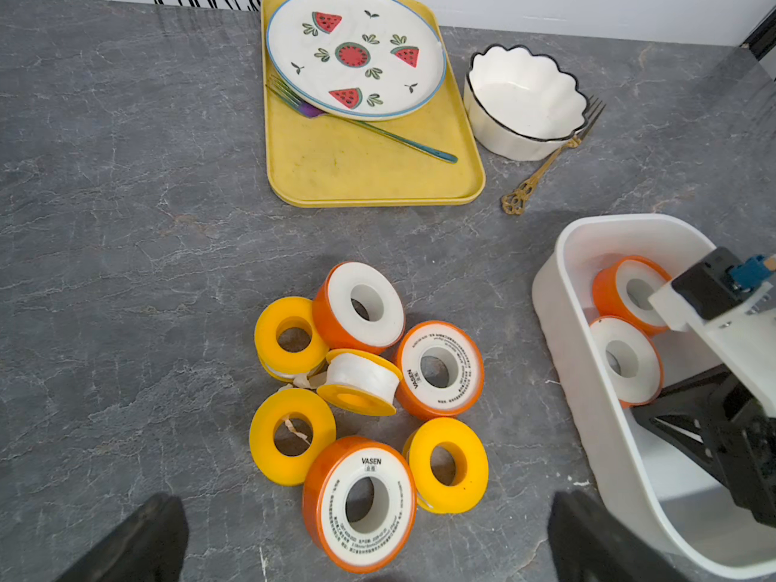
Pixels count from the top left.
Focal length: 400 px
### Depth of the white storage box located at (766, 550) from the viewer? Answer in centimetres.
26.3

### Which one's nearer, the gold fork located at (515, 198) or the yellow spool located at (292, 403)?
yellow spool

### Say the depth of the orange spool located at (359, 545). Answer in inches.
9.7

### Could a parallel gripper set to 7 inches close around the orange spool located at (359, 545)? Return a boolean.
True

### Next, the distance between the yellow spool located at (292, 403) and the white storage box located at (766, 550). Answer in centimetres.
32.7

